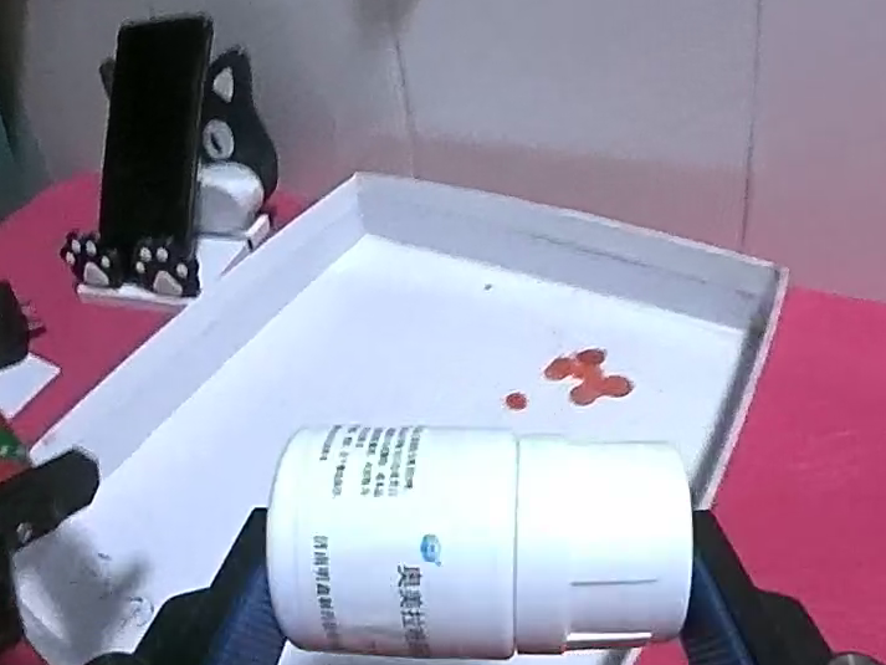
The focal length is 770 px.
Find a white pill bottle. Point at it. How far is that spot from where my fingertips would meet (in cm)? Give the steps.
Where the fingertips would meet: at (489, 533), depth ≈ 12.9 cm
White pill bottle: at (410, 540), depth ≈ 9.5 cm
Ahead = object depth - fingertip depth = 9.5 - 12.9 = -3.4 cm
Right of the fingertips ≈ -1.0 cm
Down from the fingertips ≈ -0.9 cm
Straight-line distance = √(ahead² + right² + down²) = √((-3.4)² + (-1.0)² + (-0.9)²) = 3.7 cm
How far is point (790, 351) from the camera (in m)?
0.354
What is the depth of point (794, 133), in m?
0.347
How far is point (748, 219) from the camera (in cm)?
38.5
